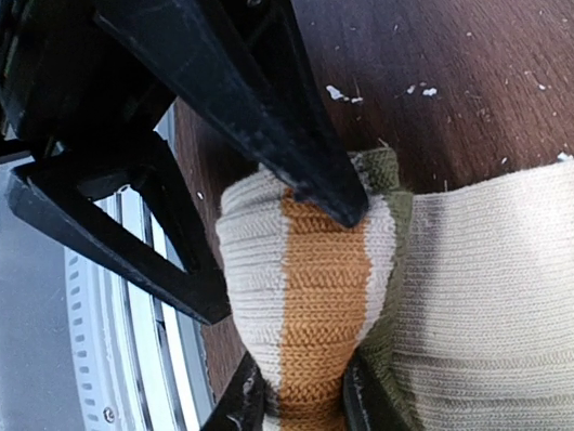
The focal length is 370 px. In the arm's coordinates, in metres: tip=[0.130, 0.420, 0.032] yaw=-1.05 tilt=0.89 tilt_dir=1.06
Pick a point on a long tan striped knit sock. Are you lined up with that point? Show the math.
Long tan striped knit sock: pixel (307, 278)
Going straight down, the gripper lands at: (342, 352)
Gap right in the picture: about 0.014 m (as if seen from straight overhead; perspective puts the point's pixel left of the landing spot)
Gap up in the picture: about 0.026 m
Picture right, in the arm's axes = (cos(yaw), sin(yaw)) = (cos(-1.05), sin(-1.05)) = (0.498, -0.867)
Picture up, in the arm's axes = (-sin(yaw), cos(yaw)) = (0.867, 0.498)
Move = gap right * picture right + gap up * picture up = 0.014 * (0.498, -0.867) + 0.026 * (0.867, 0.498) = (0.030, 0.001) m
Target = tip + move = (0.130, 0.420) + (0.030, 0.001) = (0.160, 0.421) m
Distance to move = sqrt(0.030^2 + 0.001^2) = 0.030 m
Lined up (within 0.02 m)? 0.030 >= 0.02, so no
